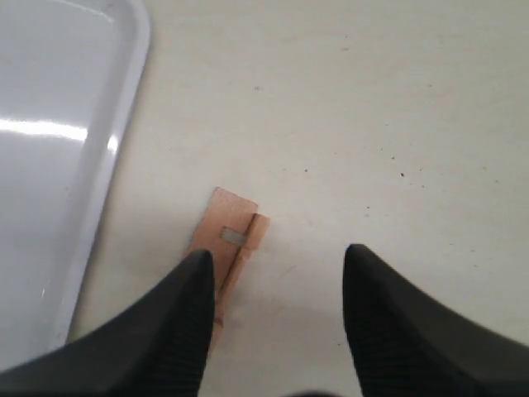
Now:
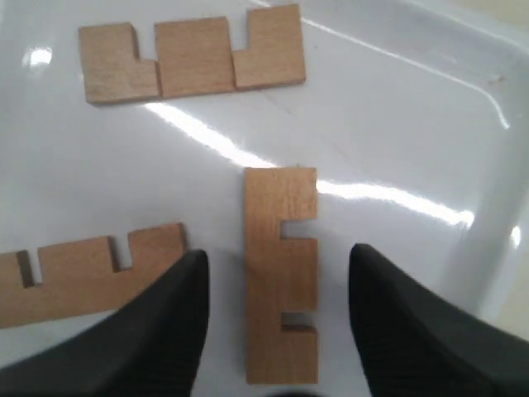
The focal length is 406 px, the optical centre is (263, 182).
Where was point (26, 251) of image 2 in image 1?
out of view
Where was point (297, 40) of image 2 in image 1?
out of view
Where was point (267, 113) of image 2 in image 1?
out of view
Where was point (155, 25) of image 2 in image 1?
out of view
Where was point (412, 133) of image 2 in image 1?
[56, 45]
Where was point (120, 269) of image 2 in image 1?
out of view
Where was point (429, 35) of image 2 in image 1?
out of view
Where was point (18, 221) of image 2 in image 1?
out of view
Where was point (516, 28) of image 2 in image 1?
out of view
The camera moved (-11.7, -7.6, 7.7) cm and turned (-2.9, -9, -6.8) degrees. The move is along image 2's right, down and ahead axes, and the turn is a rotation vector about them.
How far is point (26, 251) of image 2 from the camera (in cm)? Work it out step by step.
Match in image 1: out of view, so can't triangulate
Depth ~ 14.7 cm
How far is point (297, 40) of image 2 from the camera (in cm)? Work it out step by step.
Match in image 1: out of view, so can't triangulate
Depth ~ 14.1 cm
